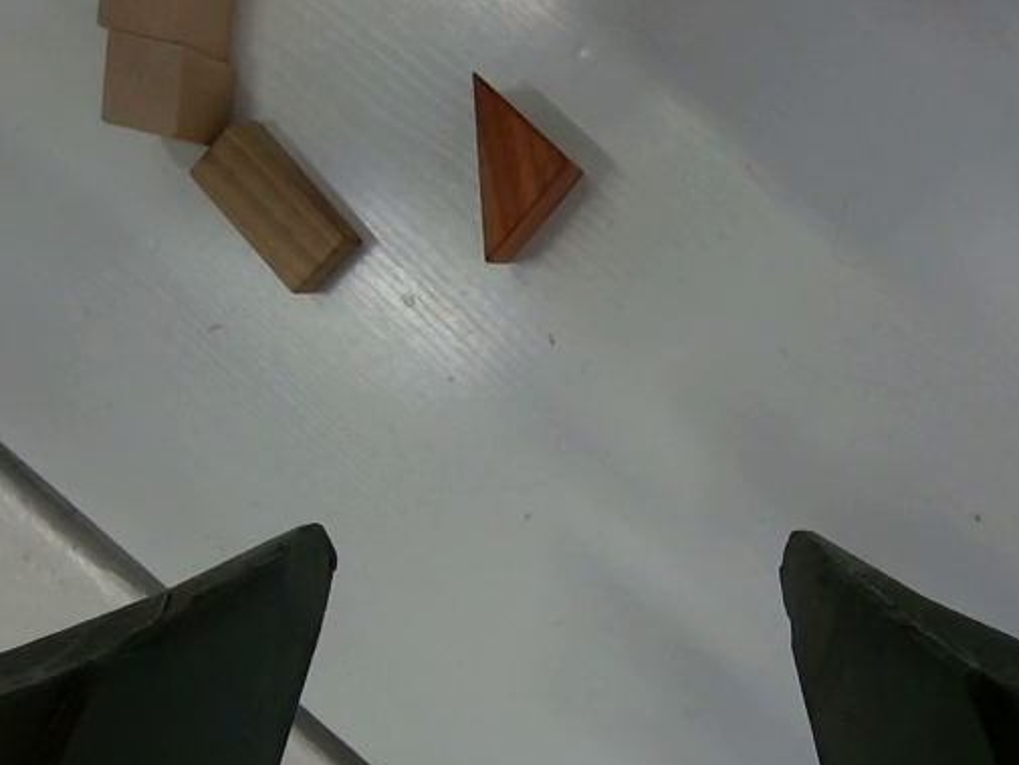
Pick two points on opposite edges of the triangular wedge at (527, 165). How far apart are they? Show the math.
Physical size ≈ 3.1 cm
Opposite edges: (479, 169), (574, 163)
Size in pixels = √((574 - 479)² + (169 - 163)²) = 95 px
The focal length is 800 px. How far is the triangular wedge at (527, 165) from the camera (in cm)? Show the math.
Depth = focal length · physical size / size in pixels = 800 · 3.1 / 95 = 26.1 cm
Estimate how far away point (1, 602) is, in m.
0.357
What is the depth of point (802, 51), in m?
0.257
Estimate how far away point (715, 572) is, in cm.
29.9
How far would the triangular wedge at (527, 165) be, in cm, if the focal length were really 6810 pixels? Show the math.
Depth = focal length · physical size / size in pixels = 6810 · 3.1 / 95 = 222.2 cm
